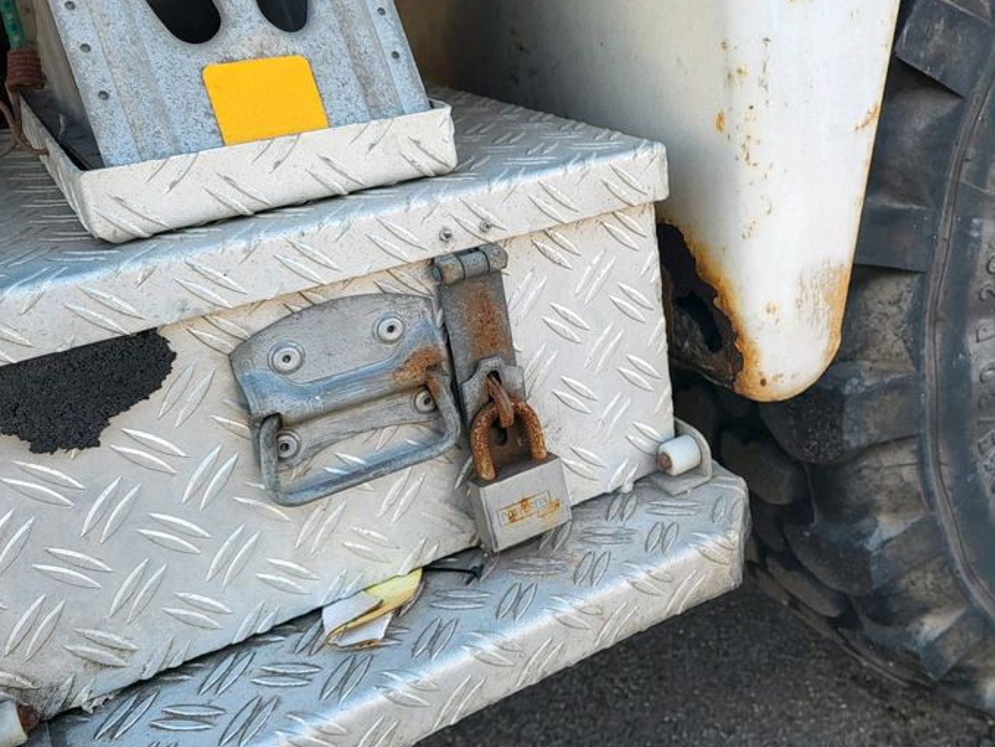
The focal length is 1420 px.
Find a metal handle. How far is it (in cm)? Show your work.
Position in the image: (366, 467)
Opposite edges: (263, 480), (463, 426)
Span in pixels = √((463 - 263)² + (480 - 426)²) = 207 px
Real span ≈ 11.0 cm
Depth = focal length × real span / span in pixels = 1420 × 11.0 / 207 = 75.5 cm
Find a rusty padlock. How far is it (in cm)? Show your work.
Position in the image: (514, 483)
Opposite edges: (501, 389), (523, 540)
Span in pixels = √((523 - 501)² + (540 - 389)²) = 153 px
Real span ≈ 8.6 cm
Depth = focal length × real span / span in pixels = 1420 × 8.6 / 153 = 79.8 cm
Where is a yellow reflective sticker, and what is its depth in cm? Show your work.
Position in the image: (264, 99)
Opposite edges: (209, 94), (320, 100)
Span in pixels = √((320 - 209)² + (100 - 94)²) = 111 px
Real span ≈ 5.7 cm
Depth = focal length × real span / span in pixels = 1420 × 5.7 / 111 = 72.9 cm
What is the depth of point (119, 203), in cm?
68.5
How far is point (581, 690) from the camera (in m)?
1.11
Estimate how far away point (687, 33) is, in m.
0.78
